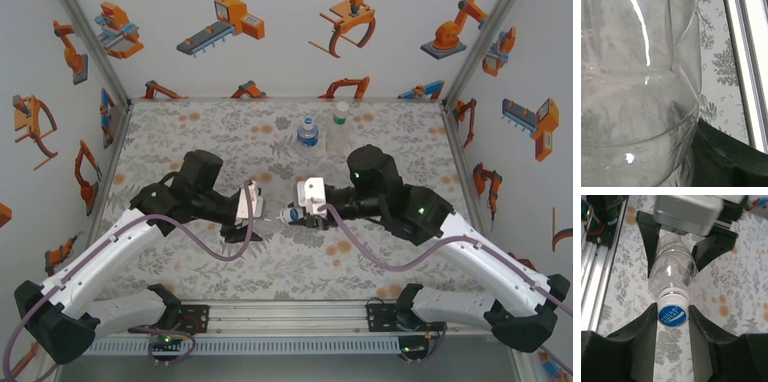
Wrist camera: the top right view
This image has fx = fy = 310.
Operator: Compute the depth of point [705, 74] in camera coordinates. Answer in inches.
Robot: 14.4 in
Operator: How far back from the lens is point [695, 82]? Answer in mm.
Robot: 363 mm
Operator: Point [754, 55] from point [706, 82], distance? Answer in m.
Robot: 0.062 m
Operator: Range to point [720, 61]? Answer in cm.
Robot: 36.7 cm
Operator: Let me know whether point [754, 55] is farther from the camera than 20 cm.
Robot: yes
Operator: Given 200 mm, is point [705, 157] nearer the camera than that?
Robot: yes
